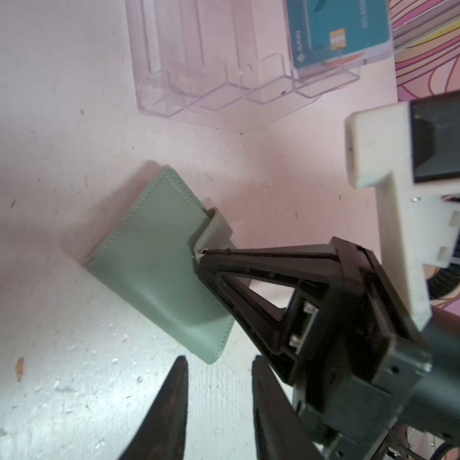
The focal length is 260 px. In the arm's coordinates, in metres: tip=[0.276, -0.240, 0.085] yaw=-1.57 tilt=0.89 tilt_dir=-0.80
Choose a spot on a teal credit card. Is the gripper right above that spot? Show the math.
Teal credit card: pixel (334, 29)
Where the gripper would land: (129, 329)
Offset right in the image: about 0.080 m
Offset up in the image: about 0.167 m
Image right, in the arm's axes = (cos(yaw), sin(yaw)) = (cos(-1.57), sin(-1.57)) = (0.001, -1.000)
Image up, in the arm's axes = (-sin(yaw), cos(yaw)) = (1.000, 0.001)
Move = offset right * image right + offset up * image up = 0.080 * (0.001, -1.000) + 0.167 * (1.000, 0.001) = (0.167, -0.080) m
Goal = tip + move = (0.276, -0.240) + (0.167, -0.080) = (0.443, -0.320) m
Distance to move = sqrt(0.167^2 + (-0.080)^2) = 0.185 m
Lined up (within 0.02 m)? 0.185 >= 0.02, so no
